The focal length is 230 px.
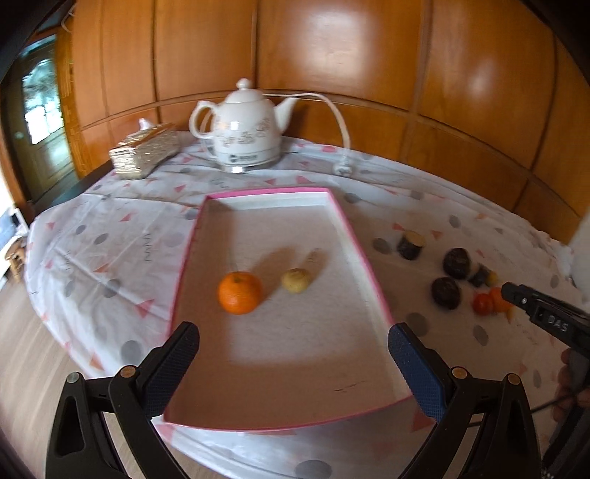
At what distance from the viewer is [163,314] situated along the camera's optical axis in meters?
0.203

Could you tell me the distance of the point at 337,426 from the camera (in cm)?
14.0

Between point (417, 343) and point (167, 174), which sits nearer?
point (417, 343)

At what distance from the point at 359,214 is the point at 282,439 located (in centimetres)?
31.1

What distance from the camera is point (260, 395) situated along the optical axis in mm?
156

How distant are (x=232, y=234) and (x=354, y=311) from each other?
18.1cm

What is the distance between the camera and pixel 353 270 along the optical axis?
25.2cm

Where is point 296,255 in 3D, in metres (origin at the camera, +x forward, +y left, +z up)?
(0.268, -0.004, 0.000)

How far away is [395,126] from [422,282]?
0.379 m

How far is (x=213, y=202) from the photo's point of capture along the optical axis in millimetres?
317

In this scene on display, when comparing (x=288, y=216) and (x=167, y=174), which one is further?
(x=167, y=174)

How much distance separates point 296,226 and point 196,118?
35.0cm

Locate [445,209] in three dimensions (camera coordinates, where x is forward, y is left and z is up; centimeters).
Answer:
(36.8, -30.1, 9.3)

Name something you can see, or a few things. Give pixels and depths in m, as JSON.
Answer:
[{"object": "woven tissue box", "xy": [144, 151], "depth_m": 0.416}, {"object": "white kettle", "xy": [247, 129], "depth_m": 0.378}, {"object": "small yellowish fruit", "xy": [296, 280], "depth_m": 0.221}, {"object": "pink-rimmed tray", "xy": [269, 192], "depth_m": 0.326}]

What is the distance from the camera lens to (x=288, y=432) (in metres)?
0.137

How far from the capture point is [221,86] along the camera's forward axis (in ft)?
1.518

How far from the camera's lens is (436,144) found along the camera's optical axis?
0.408m

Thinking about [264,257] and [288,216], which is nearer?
[264,257]
